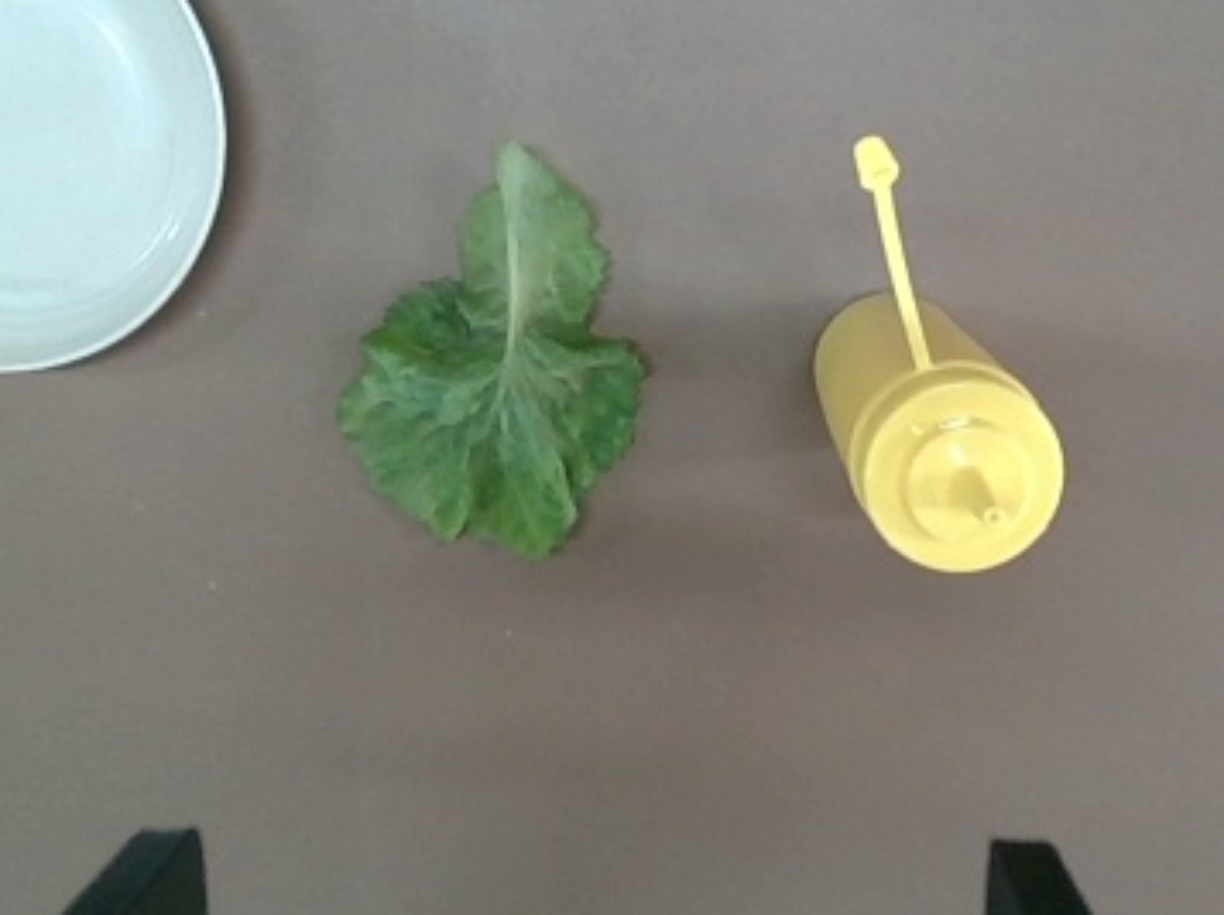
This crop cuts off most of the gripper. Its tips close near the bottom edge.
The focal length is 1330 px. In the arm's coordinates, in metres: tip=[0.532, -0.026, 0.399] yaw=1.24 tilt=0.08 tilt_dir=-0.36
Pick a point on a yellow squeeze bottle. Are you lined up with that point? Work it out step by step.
Yellow squeeze bottle: pixel (937, 454)
Spot straight below the gripper: (664, 340)
Gap right in the image ≈ 0.084 m
Gap up in the image ≈ -0.007 m
Image right, in the arm's axes = (cos(yaw), sin(yaw)) = (cos(1.24), sin(1.24)) = (0.325, 0.946)
Image up, in the arm's axes = (-sin(yaw), cos(yaw)) = (-0.946, 0.325)
Move = gap right * image right + gap up * image up = 0.084 * (0.325, 0.946) + (-0.007) * (-0.946, 0.325) = (0.034, 0.077) m
Goal = tip + move = (0.532, -0.026) + (0.034, 0.077) = (0.566, 0.051) m
Length of the move = sqrt(0.034^2 + 0.077^2) = 0.084 m
Lined up (within 0.02 m)? 0.084 >= 0.02, so no
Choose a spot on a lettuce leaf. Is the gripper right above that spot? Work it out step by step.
Lettuce leaf: pixel (492, 368)
Spot straight below the gripper: (664, 340)
Gap right in the image ≈ -0.070 m
Gap up in the image ≈ -0.007 m
Image right, in the arm's axes = (cos(yaw), sin(yaw)) = (cos(1.24), sin(1.24)) = (0.325, 0.946)
Image up, in the arm's axes = (-sin(yaw), cos(yaw)) = (-0.946, 0.325)
Move = gap right * image right + gap up * image up = -0.070 * (0.325, 0.946) + (-0.007) * (-0.946, 0.325) = (-0.016, -0.068) m
Goal = tip + move = (0.532, -0.026) + (-0.016, -0.068) = (0.516, -0.094) m
Length of the move = sqrt((-0.016)^2 + (-0.068)^2) = 0.070 m
Lined up (within 0.02 m)? 0.070 >= 0.02, so no
